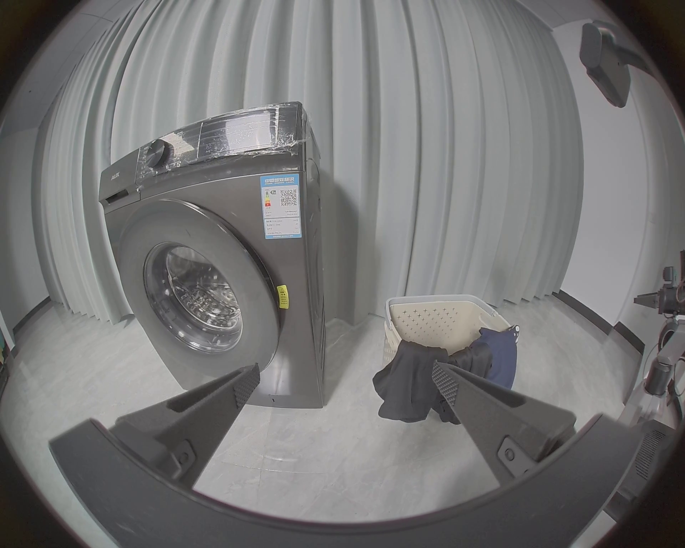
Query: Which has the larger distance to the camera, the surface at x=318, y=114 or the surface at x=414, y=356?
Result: The surface at x=318, y=114
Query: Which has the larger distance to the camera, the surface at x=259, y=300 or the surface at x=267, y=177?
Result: The surface at x=259, y=300
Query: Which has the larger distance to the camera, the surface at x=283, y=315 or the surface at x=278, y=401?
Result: The surface at x=278, y=401
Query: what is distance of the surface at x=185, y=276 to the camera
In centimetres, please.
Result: 40.7 centimeters
